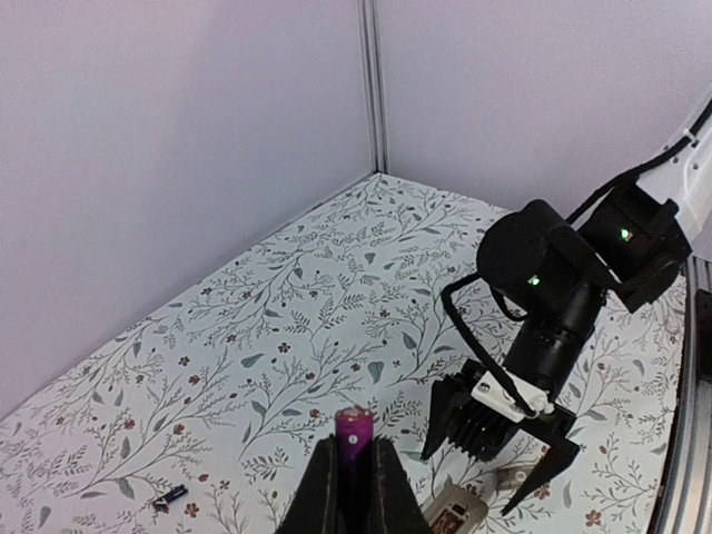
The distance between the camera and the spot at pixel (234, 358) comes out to 47.0 centimeters.
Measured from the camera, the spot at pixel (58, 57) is 33.3 centimeters away.
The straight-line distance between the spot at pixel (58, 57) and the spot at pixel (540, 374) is 62.4 centimeters.
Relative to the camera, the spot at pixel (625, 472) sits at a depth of 28.1 centimeters.
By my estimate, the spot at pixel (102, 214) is 46.1 centimeters from the camera.
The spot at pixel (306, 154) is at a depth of 73.7 centimeters.
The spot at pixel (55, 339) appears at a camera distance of 44.2 centimeters.
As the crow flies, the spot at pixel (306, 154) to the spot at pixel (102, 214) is 41.0 centimeters.
